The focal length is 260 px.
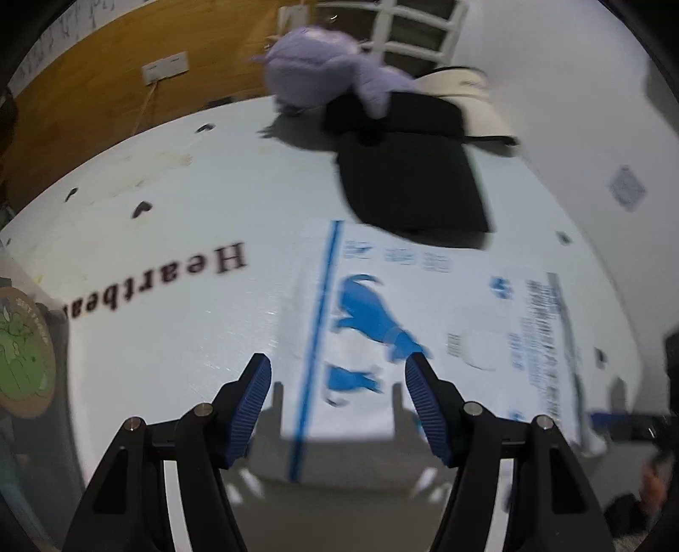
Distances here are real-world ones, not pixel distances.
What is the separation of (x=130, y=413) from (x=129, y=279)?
0.114 metres

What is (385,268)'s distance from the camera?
7.90 inches

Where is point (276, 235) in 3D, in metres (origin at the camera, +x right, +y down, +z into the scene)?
(-0.049, -0.046, 0.206)

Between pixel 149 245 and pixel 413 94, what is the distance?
11.52 inches

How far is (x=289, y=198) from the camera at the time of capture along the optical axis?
0.750 feet

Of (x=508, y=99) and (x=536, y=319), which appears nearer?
(x=536, y=319)

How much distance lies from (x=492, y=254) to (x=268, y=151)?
26.5 centimetres

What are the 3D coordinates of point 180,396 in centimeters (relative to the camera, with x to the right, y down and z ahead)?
(-10.5, 7.0, 14.1)

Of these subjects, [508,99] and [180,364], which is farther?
[508,99]

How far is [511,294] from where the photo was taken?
202mm

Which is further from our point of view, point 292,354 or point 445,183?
point 445,183

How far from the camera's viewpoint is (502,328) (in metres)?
0.185

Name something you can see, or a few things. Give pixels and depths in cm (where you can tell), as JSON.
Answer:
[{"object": "clear container", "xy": [26, 351]}, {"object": "white plastic bag", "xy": [424, 330], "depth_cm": 17.9}, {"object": "cream visor", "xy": [470, 97], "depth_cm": 30.6}, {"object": "round white table", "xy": [178, 220], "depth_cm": 20.7}, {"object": "purple plush toy", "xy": [322, 71], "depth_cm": 18.9}, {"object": "black visor", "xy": [407, 178], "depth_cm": 21.1}]

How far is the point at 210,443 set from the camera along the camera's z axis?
0.062m

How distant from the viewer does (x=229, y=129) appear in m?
0.285

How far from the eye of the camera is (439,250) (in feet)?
0.707

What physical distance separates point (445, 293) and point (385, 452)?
127 millimetres

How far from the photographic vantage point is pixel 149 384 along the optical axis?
0.140 meters
